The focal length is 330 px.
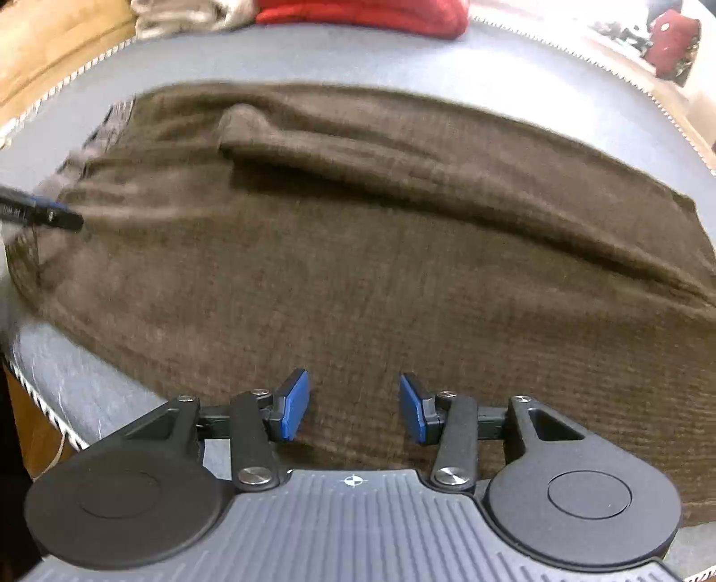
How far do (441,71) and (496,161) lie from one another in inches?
13.60

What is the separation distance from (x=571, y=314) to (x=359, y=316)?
0.577 ft

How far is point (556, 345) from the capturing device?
8.86 inches

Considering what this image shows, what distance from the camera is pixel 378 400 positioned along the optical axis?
20.5 cm

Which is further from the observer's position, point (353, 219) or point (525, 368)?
point (353, 219)

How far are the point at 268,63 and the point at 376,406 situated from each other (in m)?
0.612

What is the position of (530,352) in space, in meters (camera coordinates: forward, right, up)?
(0.223, 0.126, -0.038)

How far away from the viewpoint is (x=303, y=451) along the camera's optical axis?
0.182m

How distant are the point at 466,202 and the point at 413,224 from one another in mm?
55

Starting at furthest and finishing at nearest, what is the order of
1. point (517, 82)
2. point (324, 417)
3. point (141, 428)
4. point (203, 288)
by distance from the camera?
point (517, 82) > point (203, 288) > point (324, 417) > point (141, 428)

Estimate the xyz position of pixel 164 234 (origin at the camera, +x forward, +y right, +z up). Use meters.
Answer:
(0.264, -0.178, 0.061)

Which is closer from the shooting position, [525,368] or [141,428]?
[141,428]

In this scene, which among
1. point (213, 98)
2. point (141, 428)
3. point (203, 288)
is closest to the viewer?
point (141, 428)

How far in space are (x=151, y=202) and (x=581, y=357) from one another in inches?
16.41

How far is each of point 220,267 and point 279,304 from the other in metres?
0.061

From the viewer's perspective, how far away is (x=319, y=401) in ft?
0.664

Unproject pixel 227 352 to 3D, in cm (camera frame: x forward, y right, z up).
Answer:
(21.4, -9.0, -3.5)

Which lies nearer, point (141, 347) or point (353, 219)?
point (141, 347)

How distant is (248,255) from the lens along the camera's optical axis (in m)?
0.258

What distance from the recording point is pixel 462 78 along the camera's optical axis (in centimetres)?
51.2

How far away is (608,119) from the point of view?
565 mm

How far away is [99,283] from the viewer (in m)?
0.228

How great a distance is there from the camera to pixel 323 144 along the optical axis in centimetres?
28.7
